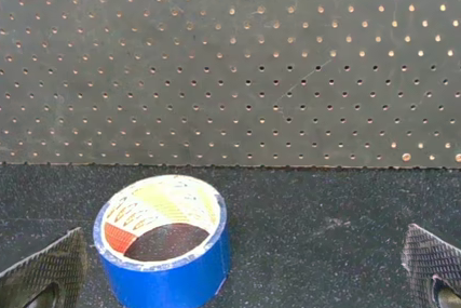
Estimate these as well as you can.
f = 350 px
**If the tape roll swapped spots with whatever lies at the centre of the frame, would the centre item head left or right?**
Left

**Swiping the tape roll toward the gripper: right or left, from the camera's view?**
Right

